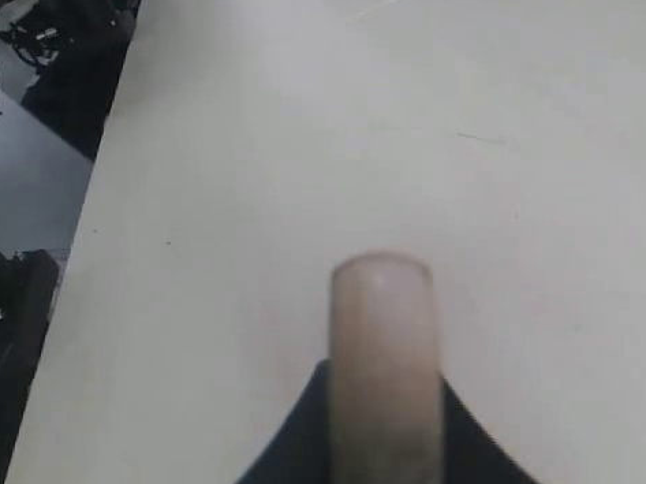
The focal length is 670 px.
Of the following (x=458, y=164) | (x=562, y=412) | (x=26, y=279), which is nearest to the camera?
(x=562, y=412)

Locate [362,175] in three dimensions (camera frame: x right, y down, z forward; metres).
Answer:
(0.031, -0.052, 0.526)

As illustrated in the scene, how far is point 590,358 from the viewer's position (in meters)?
0.318

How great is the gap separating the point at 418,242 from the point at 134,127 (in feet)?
1.526

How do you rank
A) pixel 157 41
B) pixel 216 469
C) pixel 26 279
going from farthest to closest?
pixel 157 41 > pixel 26 279 > pixel 216 469

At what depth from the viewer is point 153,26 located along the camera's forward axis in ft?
3.679

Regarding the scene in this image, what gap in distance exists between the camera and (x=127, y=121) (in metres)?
0.811

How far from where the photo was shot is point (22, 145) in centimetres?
138.1

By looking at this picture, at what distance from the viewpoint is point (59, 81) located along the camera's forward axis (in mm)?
1276

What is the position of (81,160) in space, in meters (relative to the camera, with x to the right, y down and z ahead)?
(-0.504, -0.171, 1.446)

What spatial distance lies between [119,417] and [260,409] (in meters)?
0.097

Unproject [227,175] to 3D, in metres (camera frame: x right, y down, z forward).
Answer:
(-0.086, -0.060, 0.609)

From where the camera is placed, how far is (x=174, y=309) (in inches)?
18.96

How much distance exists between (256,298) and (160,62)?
23.83 inches

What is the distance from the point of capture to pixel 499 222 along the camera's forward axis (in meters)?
0.422

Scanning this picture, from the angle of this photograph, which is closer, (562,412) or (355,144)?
(562,412)

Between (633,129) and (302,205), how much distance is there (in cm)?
24.5

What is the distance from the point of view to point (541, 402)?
31.0cm

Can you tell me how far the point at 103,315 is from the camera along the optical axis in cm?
50.9

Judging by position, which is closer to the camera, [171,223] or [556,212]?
[556,212]

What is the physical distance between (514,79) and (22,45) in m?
0.945

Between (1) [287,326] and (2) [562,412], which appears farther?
(1) [287,326]

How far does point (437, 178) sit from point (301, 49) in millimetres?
370
